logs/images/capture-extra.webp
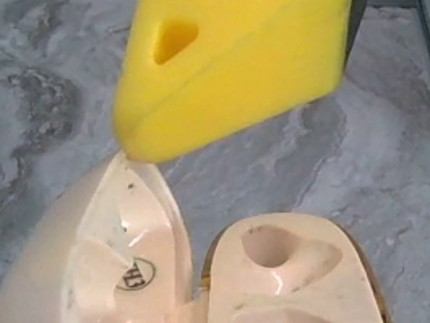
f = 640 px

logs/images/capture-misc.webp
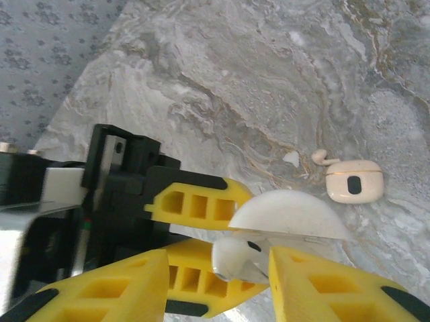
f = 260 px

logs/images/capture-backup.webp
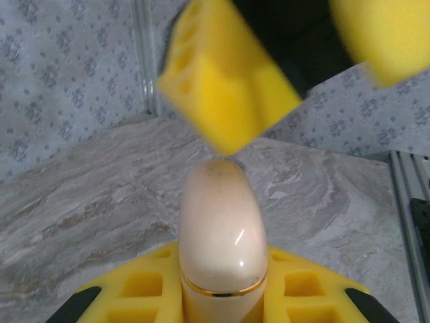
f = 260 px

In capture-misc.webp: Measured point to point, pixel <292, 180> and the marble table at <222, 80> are 0.194 meters apart.
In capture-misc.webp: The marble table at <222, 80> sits 0.408 meters from the camera.
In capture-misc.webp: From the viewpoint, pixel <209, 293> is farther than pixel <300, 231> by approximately 0.024 meters.
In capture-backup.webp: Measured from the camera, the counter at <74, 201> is 0.469 meters away.
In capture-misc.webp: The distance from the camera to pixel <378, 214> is 0.267 meters.
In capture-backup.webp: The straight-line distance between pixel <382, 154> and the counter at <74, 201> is 0.718 meters.
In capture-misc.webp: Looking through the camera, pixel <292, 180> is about 0.315 meters away.
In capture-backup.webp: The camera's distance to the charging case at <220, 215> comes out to 0.064 meters.
